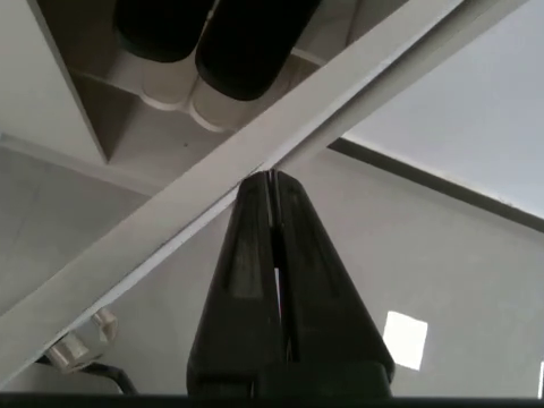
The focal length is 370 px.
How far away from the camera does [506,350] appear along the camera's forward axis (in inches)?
44.44

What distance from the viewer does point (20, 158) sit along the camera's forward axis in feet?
2.92

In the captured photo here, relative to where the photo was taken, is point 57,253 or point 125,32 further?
point 57,253

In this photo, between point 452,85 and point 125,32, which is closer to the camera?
point 125,32

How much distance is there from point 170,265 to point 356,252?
515 mm

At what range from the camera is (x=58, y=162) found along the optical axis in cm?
88.8

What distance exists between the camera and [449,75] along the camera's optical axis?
24.97 inches

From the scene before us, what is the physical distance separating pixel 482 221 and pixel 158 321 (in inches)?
38.90

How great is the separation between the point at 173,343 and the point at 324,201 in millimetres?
555

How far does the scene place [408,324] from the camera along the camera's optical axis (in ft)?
3.52

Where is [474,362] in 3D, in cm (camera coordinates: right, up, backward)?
(57.2, -45.0, -109.8)

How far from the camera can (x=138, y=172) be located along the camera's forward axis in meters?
0.81

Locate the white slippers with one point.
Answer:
(212, 107)

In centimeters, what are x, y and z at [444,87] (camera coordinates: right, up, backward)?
(29.8, 20.3, -66.6)

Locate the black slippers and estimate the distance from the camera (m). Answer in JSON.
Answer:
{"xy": [197, 26], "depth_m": 0.402}

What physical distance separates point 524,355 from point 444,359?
0.26 metres

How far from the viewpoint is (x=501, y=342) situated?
44.44 inches

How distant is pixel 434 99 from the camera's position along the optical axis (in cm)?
70.5

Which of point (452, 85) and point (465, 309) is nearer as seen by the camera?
point (452, 85)
